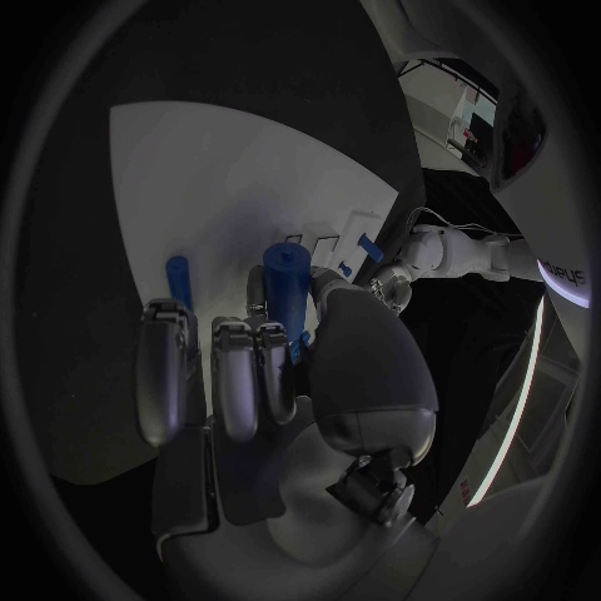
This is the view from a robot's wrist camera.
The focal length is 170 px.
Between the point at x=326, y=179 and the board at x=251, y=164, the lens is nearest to the board at x=251, y=164.
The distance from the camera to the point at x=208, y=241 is 3.7 inches.
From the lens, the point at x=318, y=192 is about 5.1 inches away.
